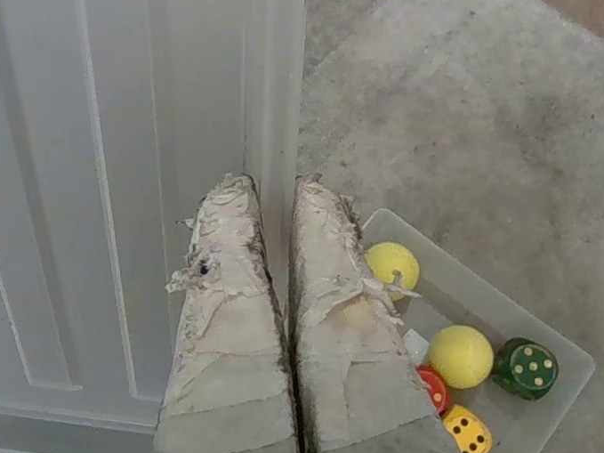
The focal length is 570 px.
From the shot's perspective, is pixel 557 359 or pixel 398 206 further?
pixel 398 206

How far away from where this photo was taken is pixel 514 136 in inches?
30.31

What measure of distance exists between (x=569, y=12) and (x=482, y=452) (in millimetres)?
610

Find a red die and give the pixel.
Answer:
(434,389)

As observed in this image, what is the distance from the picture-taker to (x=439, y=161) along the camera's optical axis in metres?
0.752

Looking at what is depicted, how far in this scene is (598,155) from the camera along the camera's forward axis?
2.516ft

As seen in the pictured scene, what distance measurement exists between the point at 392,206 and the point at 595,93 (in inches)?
12.36

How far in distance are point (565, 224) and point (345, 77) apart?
0.328 meters

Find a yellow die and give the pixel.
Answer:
[470, 434]

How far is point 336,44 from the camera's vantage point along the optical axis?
2.644 feet

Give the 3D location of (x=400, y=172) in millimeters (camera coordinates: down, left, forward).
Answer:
(-67, -120, 743)

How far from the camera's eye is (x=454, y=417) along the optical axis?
0.595 m

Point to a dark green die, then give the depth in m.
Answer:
[526, 368], 0.619 m

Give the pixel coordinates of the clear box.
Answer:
(492, 297)

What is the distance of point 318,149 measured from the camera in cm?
74.8

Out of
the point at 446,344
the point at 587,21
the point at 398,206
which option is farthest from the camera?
the point at 587,21

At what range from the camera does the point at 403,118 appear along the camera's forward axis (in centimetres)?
77.0

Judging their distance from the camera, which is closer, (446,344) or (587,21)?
(446,344)

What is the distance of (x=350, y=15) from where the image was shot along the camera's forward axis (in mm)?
825

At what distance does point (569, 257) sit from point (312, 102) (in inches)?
14.32

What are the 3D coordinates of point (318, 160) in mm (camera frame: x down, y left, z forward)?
(-83, -18, 743)
